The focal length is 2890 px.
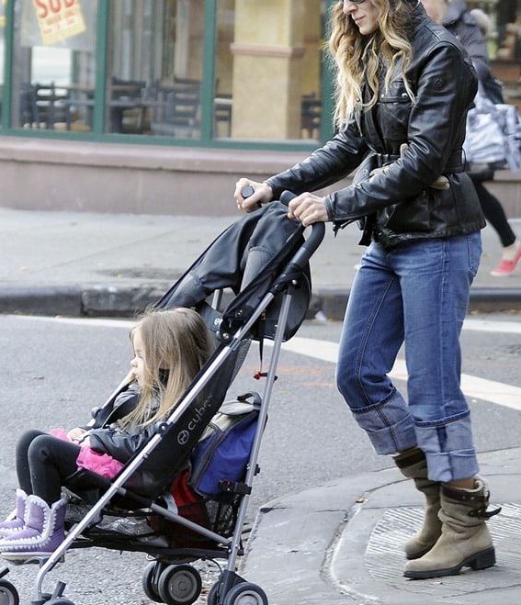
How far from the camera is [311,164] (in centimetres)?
933

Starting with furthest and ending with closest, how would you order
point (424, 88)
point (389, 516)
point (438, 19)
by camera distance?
1. point (438, 19)
2. point (389, 516)
3. point (424, 88)

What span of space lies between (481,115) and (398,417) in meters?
10.8

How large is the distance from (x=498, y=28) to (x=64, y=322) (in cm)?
1004

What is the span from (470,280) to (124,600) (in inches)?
58.9

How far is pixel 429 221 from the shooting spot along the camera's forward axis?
8.70 metres

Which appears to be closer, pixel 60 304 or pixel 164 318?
pixel 164 318

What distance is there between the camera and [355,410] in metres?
9.08

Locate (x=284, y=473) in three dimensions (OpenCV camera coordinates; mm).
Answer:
(100, 717, 12114)

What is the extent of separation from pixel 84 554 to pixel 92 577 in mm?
504

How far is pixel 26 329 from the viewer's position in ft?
59.0

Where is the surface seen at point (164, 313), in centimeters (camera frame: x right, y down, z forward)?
(-29, 3, 873)

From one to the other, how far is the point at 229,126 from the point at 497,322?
8.62 metres

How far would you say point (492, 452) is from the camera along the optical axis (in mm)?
12672

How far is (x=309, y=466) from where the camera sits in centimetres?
1229

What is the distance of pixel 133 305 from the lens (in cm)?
1950

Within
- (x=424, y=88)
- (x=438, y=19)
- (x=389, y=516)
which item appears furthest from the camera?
(x=438, y=19)

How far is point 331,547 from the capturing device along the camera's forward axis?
9748 mm

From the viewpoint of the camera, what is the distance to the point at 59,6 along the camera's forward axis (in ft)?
91.6

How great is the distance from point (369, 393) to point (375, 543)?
0.89 metres

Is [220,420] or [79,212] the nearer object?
[220,420]

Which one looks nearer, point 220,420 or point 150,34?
point 220,420

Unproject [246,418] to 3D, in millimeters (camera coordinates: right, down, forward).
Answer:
(-42, 351, 8744)
